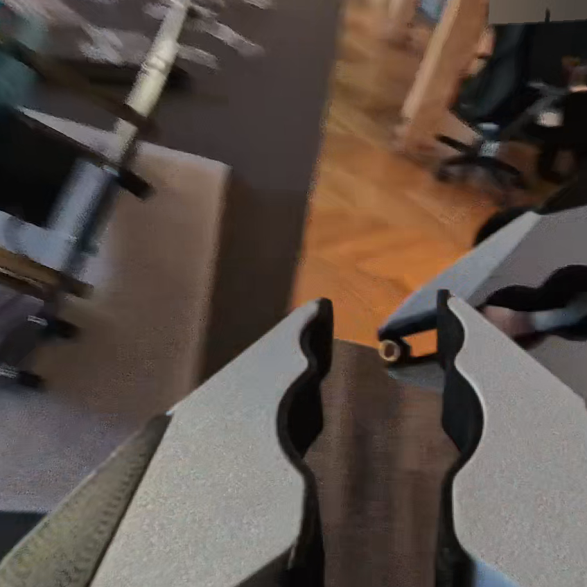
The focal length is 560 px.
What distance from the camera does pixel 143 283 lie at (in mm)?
349

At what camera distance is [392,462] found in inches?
31.13

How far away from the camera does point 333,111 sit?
3533 millimetres

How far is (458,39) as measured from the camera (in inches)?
113.81

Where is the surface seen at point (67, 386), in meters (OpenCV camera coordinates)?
(-0.102, 0.045, 0.282)

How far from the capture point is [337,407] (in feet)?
2.84

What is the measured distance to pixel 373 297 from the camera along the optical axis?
217.4 cm

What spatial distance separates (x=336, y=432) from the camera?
2.689ft

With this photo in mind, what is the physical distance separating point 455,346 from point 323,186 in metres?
2.72

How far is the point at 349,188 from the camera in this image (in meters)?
2.82

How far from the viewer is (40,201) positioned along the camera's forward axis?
251 millimetres

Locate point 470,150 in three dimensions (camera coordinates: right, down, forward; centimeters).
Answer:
(108.9, -85.6, 330.7)

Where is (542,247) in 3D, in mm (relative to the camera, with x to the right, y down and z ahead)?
(79, -15, 165)
